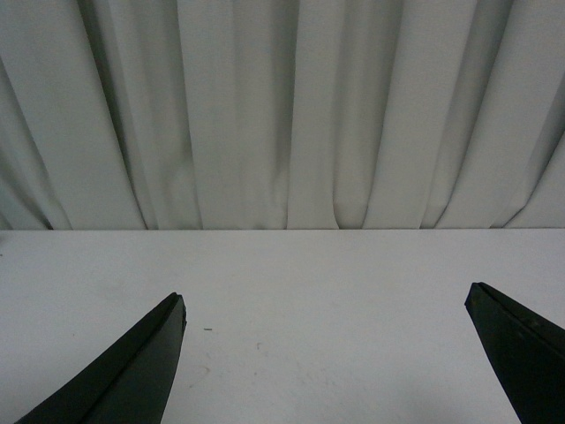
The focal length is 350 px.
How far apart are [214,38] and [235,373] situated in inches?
14.86

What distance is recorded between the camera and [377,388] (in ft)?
1.137

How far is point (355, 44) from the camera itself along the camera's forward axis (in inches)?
17.10

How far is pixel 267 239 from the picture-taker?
566 mm

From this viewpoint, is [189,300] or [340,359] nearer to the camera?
[340,359]

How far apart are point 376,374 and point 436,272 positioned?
0.661 ft

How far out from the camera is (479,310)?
95 mm

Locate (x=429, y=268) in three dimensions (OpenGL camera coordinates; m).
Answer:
(0.211, -0.075, -0.505)

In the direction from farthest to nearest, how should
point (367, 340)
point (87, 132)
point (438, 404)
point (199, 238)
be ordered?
point (199, 238), point (87, 132), point (367, 340), point (438, 404)

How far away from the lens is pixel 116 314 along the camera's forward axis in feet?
1.422

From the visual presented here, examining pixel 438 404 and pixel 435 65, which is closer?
pixel 438 404

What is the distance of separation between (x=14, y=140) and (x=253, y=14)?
1.263 feet

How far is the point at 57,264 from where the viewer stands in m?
0.517

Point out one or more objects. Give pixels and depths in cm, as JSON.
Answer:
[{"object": "white table", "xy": [335, 291], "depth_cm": 46.5}]

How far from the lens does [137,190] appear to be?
1.833 ft

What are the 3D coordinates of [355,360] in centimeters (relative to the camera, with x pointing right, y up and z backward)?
(7.7, -15.4, -37.4)

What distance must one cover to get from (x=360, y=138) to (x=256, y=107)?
0.155 metres

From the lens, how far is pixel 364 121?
1.611ft
